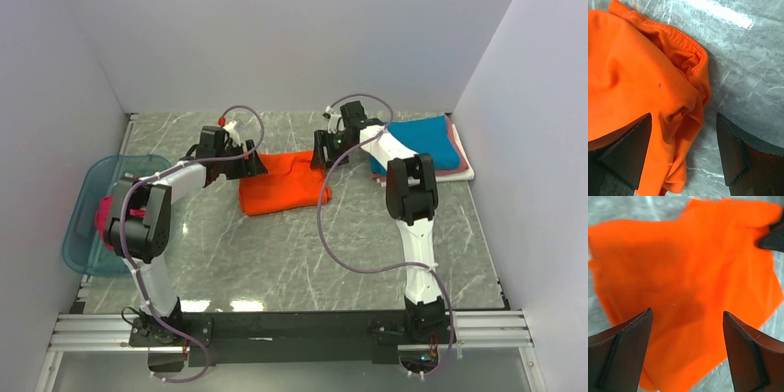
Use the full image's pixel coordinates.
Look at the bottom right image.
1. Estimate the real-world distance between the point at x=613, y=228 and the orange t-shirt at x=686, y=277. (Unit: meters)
About 0.087 m.
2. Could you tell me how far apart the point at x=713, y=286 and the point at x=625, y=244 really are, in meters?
About 0.116 m.
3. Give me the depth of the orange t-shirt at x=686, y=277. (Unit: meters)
About 0.188 m.
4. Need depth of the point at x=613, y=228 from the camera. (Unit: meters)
About 0.149 m.
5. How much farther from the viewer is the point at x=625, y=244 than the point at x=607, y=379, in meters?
About 0.078 m.
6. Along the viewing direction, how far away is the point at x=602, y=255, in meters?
About 0.151 m.
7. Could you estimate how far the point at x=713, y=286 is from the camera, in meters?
About 0.213 m.
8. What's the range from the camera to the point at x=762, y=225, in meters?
About 0.232 m.
